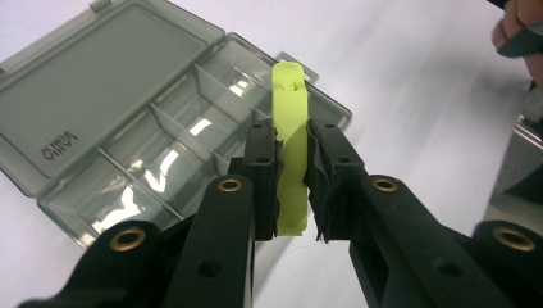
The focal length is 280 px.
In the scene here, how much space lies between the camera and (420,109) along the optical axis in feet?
0.94

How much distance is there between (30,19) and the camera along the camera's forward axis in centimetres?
27.0

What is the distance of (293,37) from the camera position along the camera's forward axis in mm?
302

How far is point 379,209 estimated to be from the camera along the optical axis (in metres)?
0.06

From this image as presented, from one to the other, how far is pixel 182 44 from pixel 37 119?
140 millimetres

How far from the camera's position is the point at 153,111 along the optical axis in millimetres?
214

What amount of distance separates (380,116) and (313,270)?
163 mm

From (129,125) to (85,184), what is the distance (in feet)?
0.18

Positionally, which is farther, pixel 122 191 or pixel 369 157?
pixel 369 157

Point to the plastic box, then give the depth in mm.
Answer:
[159,154], 232 mm

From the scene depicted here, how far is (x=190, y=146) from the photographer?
227 mm

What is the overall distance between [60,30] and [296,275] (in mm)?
309

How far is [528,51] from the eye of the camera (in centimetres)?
16.3

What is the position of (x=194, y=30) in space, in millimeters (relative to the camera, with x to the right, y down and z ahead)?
(-74, -120, 269)

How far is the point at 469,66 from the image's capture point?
1.051ft

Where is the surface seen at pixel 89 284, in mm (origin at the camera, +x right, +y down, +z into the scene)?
(-30, 22, 46)

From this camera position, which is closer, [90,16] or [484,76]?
[90,16]

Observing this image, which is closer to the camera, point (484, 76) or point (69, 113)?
point (69, 113)
